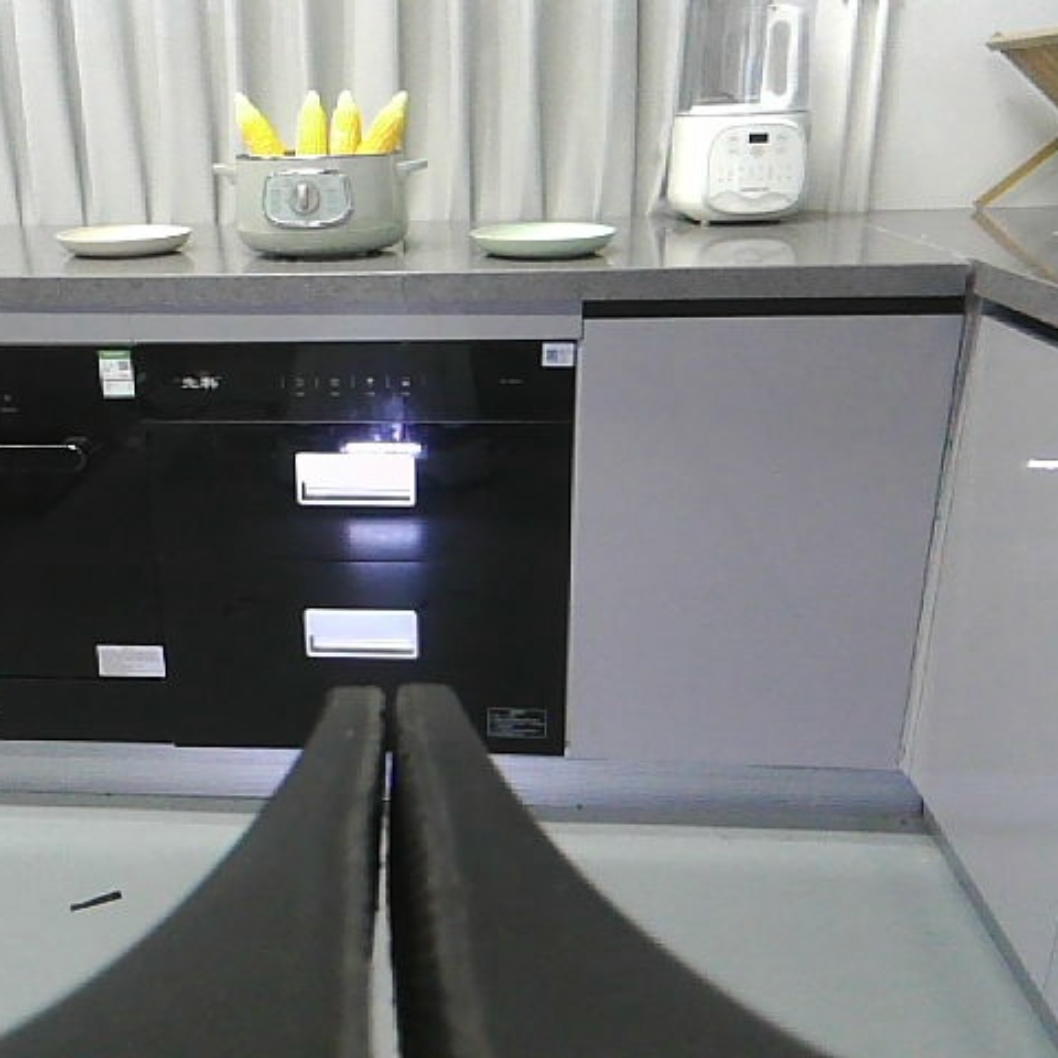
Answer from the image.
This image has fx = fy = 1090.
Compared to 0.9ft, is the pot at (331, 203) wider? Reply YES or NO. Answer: NO
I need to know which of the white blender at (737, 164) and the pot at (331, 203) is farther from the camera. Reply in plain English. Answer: As for the white blender at (737, 164) and the pot at (331, 203), the farther away is the white blender.
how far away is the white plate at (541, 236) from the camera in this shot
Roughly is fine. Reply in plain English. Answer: The white plate at (541, 236) sits 5ft from the camera.
